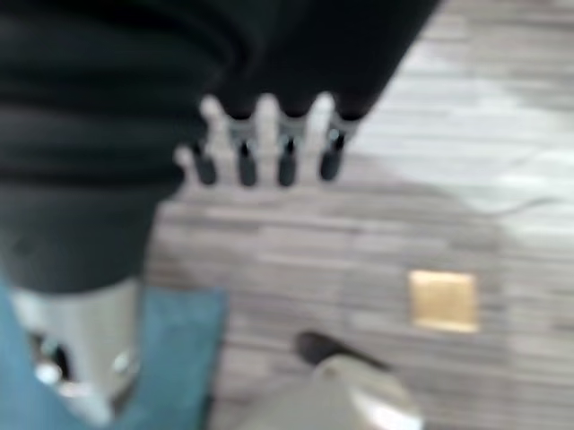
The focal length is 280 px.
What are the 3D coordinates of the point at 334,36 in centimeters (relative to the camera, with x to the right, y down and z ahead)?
(1.5, -4.8, 7.0)

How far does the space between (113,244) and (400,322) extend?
59.6 centimetres

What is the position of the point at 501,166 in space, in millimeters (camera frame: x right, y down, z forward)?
(486, -133, 604)

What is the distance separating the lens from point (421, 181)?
617 millimetres

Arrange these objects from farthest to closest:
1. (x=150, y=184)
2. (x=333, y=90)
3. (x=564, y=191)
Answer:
(x=564, y=191) > (x=333, y=90) > (x=150, y=184)

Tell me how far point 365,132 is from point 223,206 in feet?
1.219

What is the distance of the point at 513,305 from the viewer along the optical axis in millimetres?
538

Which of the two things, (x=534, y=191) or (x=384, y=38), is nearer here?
(x=384, y=38)

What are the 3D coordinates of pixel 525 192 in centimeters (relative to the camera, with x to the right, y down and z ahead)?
(52.0, -7.6, 58.5)

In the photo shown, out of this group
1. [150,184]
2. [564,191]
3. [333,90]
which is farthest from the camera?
[564,191]

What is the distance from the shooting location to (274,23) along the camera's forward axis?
64 mm

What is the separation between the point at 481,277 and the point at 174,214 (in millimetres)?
662

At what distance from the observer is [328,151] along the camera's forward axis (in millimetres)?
136

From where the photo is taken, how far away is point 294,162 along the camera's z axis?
0.157 m

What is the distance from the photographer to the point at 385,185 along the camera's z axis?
62.4 cm

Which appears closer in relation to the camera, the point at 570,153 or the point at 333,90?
the point at 333,90

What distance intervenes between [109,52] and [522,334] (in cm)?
72.1

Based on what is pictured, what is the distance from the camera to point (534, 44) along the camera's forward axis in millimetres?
664

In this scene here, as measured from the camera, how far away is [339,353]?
0.552 m

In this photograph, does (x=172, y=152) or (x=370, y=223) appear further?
(x=370, y=223)

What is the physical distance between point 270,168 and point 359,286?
0.328 meters

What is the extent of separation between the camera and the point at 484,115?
25.04 inches

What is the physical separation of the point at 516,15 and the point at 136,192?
1033 mm
